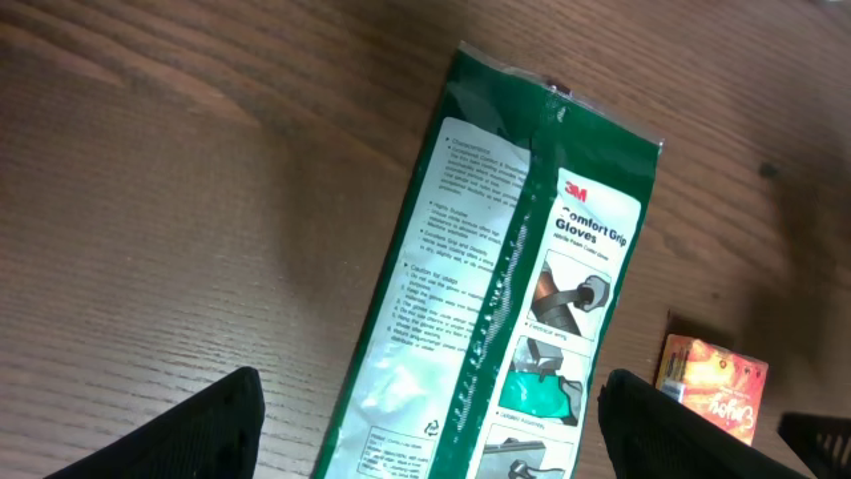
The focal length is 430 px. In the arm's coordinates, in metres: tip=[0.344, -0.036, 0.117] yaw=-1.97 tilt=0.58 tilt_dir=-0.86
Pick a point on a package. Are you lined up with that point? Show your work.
Package: at (462, 406)
Spot straight below the gripper: (353, 321)
Offset right in the picture: about 0.054 m
Offset up in the picture: about -0.042 m
Picture right, in the arm's axes = (cos(yaw), sin(yaw)) = (cos(-1.97), sin(-1.97)) = (-0.389, -0.921)
Picture up, in the arm's axes = (-sin(yaw), cos(yaw)) = (0.921, -0.389)
Move = offset right * picture right + offset up * picture up = 0.054 * (-0.389, -0.921) + (-0.042) * (0.921, -0.389) = (-0.060, -0.033) m
Goal = tip + move = (0.344, -0.036) + (-0.060, -0.033) = (0.284, -0.069) m
Distance to move = sqrt((-0.060)^2 + (-0.033)^2) = 0.068 m
Lined up (within 0.02 m)? 0.068 >= 0.02, so no
